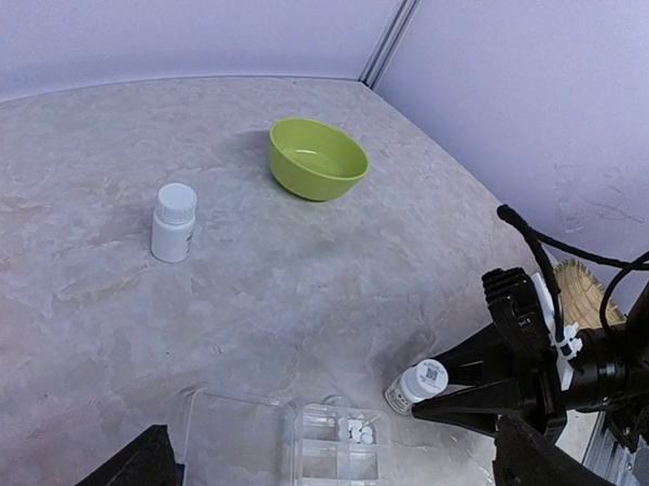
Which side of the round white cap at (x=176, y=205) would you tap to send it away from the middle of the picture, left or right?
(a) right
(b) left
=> (a)
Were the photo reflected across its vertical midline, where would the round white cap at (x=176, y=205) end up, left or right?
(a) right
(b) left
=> (a)
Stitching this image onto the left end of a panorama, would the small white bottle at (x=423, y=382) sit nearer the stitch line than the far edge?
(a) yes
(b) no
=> (a)
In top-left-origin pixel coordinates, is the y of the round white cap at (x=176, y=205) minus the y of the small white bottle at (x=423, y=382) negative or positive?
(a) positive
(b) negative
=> (b)
